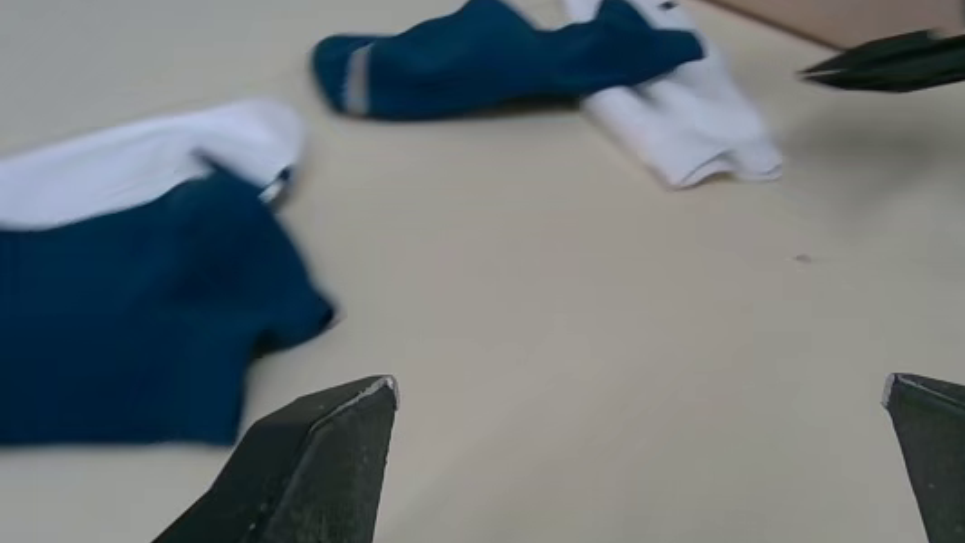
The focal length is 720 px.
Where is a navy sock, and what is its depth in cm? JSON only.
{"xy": [473, 58], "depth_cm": 32.2}
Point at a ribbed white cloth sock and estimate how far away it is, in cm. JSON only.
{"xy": [690, 122], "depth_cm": 34.0}
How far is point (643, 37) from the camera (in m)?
0.36
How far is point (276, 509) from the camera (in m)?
0.06
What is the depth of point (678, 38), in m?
0.37
